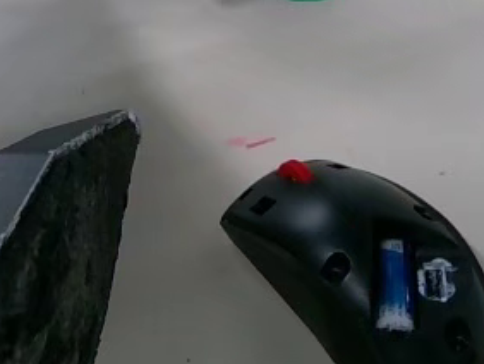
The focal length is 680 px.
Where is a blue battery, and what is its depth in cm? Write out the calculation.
Location: (393, 284)
Edges: (394, 239), (394, 330)
Size in the image = 330 - 239 = 91 px
Physical size ≈ 3.0 cm
Distance = focal length · physical size / size in the image = 680 · 3.0 / 91 = 22.4 cm
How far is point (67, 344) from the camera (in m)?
0.07
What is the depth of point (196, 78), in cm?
36.6
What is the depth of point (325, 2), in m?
0.44
